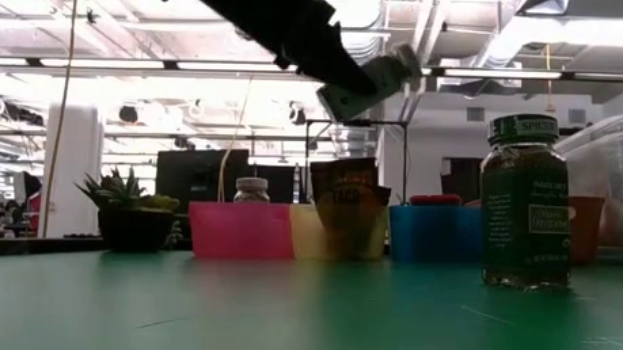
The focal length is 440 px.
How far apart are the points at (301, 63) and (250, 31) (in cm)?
9.6
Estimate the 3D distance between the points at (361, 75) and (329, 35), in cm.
5.6
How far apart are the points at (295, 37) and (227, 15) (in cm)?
10.3
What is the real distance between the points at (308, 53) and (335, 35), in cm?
6.3
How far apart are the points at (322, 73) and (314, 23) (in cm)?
6.8
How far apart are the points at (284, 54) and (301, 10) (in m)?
0.037
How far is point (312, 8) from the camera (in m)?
0.351
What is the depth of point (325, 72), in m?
0.418
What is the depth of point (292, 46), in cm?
35.5
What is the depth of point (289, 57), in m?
0.359
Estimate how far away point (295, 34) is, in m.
0.353
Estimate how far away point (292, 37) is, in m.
0.353
